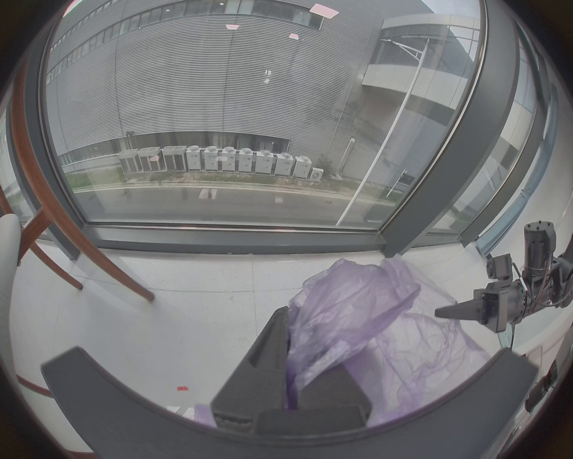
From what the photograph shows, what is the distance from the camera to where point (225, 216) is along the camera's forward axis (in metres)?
0.512

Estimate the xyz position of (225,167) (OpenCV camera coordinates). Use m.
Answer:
(-0.165, -0.168, 0.384)

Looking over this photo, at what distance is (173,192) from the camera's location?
40.1 centimetres

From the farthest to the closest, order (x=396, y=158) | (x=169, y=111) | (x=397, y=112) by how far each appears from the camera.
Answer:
(x=396, y=158) → (x=397, y=112) → (x=169, y=111)

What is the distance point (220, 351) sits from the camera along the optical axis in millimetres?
330

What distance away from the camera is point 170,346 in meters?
0.295

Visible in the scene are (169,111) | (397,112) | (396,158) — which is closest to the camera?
(169,111)

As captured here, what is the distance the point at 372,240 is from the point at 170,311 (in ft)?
2.767

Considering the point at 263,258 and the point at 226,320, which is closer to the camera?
the point at 226,320

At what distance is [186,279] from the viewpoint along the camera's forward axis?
0.434 m

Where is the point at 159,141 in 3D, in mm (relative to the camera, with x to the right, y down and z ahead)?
(-317, -220, 287)

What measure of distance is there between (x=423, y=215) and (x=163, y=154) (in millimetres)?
904

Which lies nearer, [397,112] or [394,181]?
[397,112]

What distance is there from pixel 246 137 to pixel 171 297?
50.3 cm

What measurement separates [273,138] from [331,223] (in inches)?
16.14

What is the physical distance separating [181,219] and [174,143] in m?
0.266

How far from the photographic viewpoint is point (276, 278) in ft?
1.692

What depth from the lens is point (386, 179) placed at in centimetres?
49.4

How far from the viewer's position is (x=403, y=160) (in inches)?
17.23

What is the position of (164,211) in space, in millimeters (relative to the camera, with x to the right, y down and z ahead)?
(-412, -61, 442)

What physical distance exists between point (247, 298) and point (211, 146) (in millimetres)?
439

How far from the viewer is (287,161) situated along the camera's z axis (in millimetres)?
403

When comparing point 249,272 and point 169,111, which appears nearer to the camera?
point 169,111
